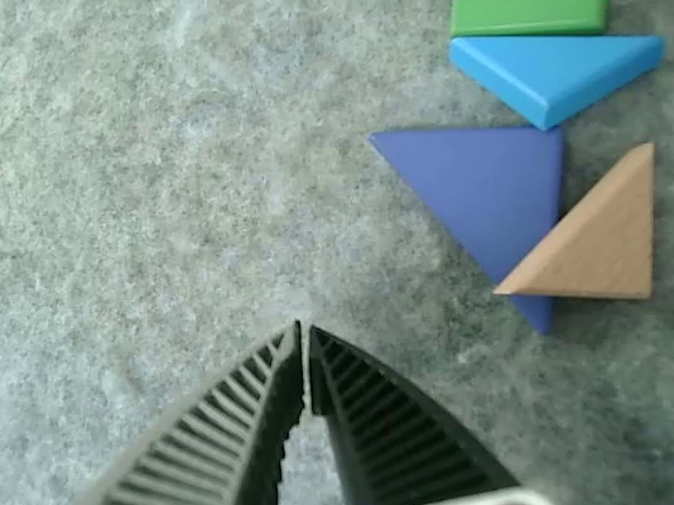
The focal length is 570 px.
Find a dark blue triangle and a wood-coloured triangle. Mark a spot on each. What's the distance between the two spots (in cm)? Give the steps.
Dark blue triangle: pixel (485, 191), depth ≈ 12.7 cm
Wood-coloured triangle: pixel (598, 234), depth ≈ 11.5 cm
Offset across the image ≈ 2.2 cm
Depth offset = 12.7 - 11.5 = 1.2 cm
Distance = √(offset across the image² + depth offset²) = √(2.2² + 1.2²) = 2.5 cm
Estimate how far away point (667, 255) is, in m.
0.122
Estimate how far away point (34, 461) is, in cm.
15.7
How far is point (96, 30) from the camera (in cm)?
16.2
